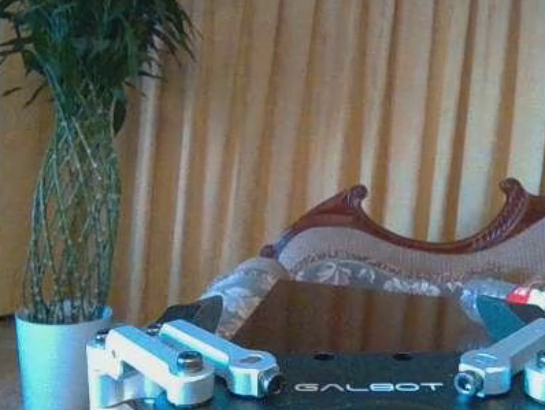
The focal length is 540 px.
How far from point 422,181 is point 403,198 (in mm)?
117

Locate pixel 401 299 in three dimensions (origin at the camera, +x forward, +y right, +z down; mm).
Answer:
(801, 196, 142)

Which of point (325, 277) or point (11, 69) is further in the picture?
point (11, 69)

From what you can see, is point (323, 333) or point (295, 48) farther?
point (295, 48)

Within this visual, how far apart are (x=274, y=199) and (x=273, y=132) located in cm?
32.0

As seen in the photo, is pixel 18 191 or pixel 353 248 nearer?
pixel 353 248

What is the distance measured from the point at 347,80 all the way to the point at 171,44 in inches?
31.48

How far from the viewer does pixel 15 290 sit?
2.726m

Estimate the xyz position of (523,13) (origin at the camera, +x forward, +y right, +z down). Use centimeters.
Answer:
(230.9, 114.2, -87.2)

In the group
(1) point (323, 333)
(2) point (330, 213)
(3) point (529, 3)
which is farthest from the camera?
(3) point (529, 3)

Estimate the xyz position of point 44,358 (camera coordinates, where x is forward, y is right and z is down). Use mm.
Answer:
(1971, -784, 530)

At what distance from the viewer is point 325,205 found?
6.631ft

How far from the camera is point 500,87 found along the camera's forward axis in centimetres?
235.3

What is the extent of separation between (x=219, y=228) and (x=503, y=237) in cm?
133.4

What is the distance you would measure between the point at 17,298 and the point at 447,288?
6.657 feet

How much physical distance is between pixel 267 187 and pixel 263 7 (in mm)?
849

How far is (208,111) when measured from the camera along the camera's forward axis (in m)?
2.612

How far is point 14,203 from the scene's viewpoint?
2797mm

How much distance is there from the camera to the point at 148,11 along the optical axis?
1924 millimetres

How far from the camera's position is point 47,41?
6.170ft

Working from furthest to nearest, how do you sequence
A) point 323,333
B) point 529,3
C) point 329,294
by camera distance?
1. point 529,3
2. point 329,294
3. point 323,333

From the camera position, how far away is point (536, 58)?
2.298 m

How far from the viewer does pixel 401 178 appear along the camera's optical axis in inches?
97.39
